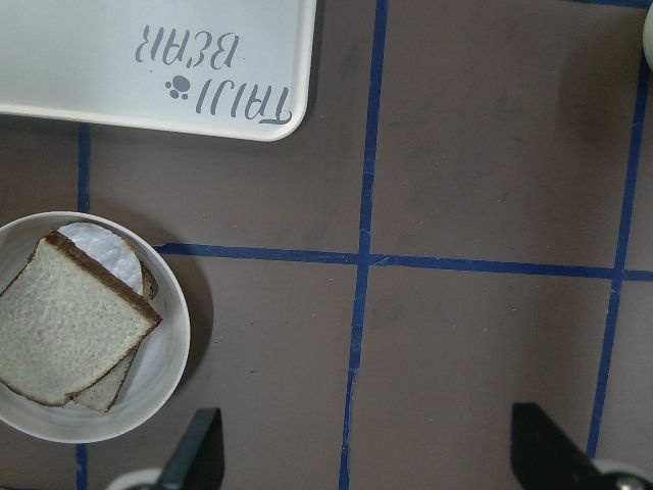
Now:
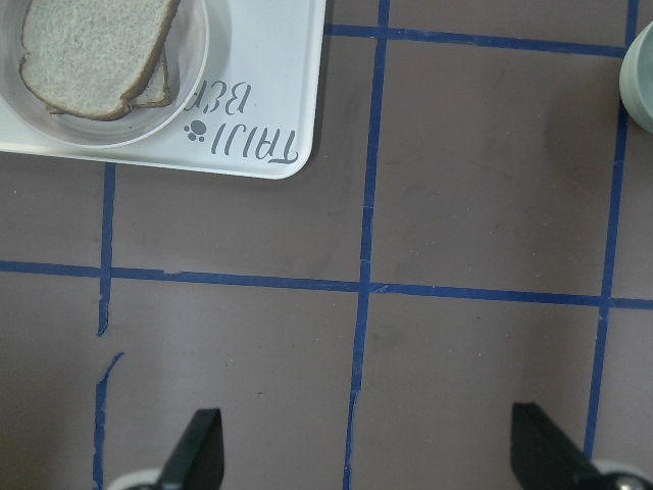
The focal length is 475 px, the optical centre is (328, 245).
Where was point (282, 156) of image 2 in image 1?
[274, 116]
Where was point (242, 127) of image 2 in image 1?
[229, 83]
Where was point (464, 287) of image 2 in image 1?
[470, 259]
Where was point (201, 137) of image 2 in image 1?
[184, 94]
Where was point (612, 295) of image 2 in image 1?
[626, 267]
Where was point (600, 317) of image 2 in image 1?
[612, 291]
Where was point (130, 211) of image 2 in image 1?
[107, 177]
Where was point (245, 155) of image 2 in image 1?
[233, 115]
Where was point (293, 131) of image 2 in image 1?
[286, 88]
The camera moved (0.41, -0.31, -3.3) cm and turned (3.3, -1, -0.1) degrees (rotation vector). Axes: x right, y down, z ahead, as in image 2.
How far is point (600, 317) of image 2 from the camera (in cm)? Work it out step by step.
Same point in image 1: (612, 291)
Lens distortion: small
Without the rotation = (612, 291) rotated by (-3.3, 1, 0.1) degrees = (625, 320)
Shift in x = 625 - 600 = 25 px
Pixels from centre = 625 - 328 = 297 px
Depth = (focal length * move right - pixels from centre * move ahead) / shift = (475 * 0.41 - 297 * (-3.3)) / 25 = (194.75 - (-980.1)) / 25 = 1174.85 / 25 = 47.0 cm
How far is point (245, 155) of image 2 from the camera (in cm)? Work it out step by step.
Same point in image 1: (233, 115)
Lens distortion: small
Without the rotation = (233, 115) rotated by (-3.3, 1, 0.1) degrees = (243, 144)
Shift in y = 144 - 155 = -11 px
Pixels from centre = 144 - 245 = -101 px
Depth = (focal length * move down - pixels from centre * move ahead) / shift = (475 * (-0.31) - (-101) * (-3.3)) / (-11) = (-147.25 - 333.3) / (-11) = -480.55 / (-11) = 43.7 cm
